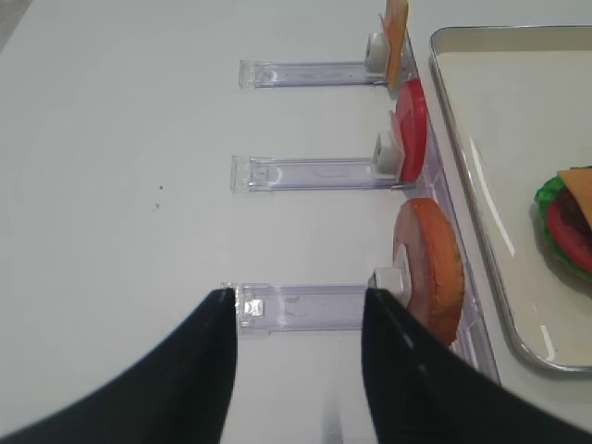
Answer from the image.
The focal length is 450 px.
### Locate the table with one point.
(120, 185)

